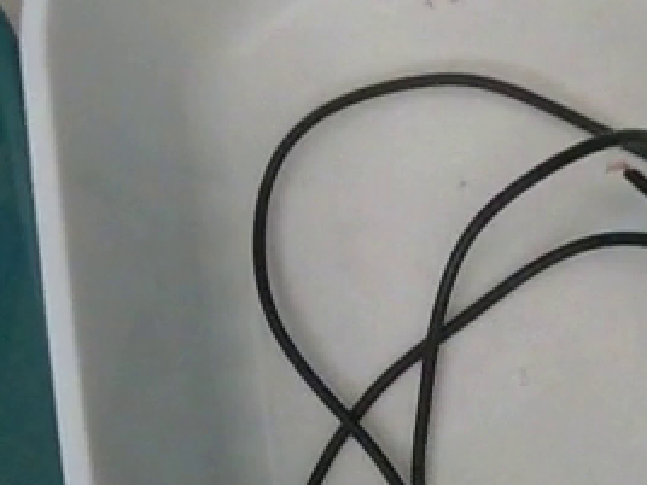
Can you tell how far pixel [165, 375] is from the camera, in cm? -> 21
Can you tell how far pixel [109, 392] is from the camera, in cm? -> 18
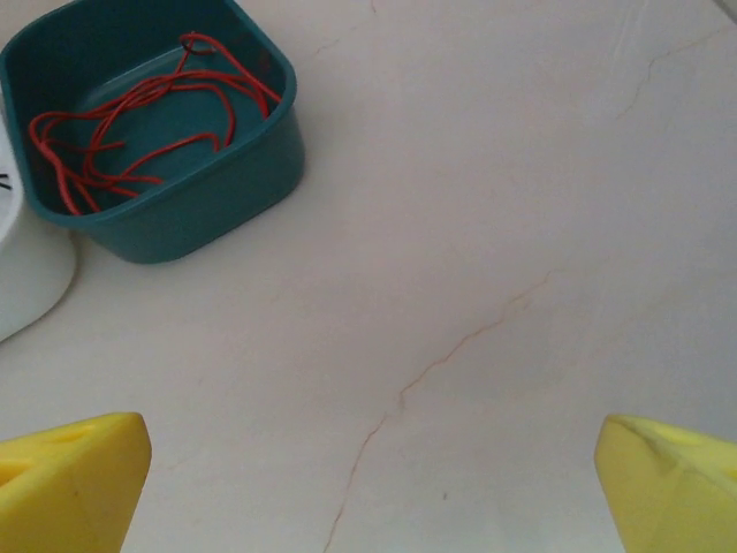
Can you tell how far pixel [162, 484] is from the camera, in cm? -> 22
Can you tell how far pixel [192, 187] is from the camera, in cm? -> 24
